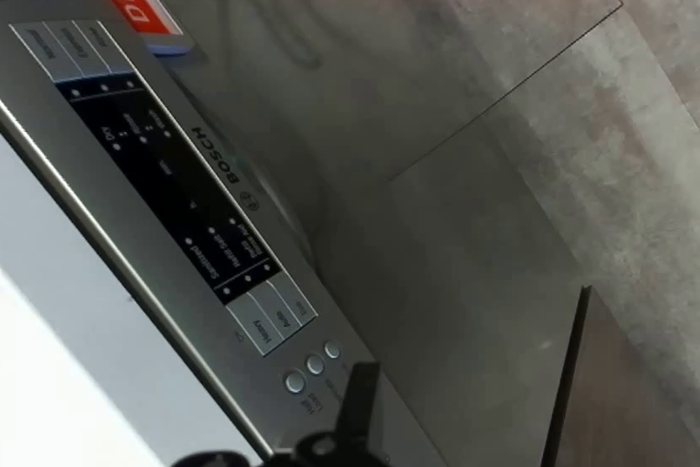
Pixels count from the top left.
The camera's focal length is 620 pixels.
- If this picture were rotated 180 degrees, would the round button at (295,378) end up to the left or right of the dark display?
- Left
- If the arm must grab whichever item is horizontally nearer the left edge of the image, which does it take, the dark display or the round button at (295,378)?
- The dark display
- Scanning the photo bottom row first and moving up, which gets encountered later, the round button at (295,378) or the dark display?
- The dark display
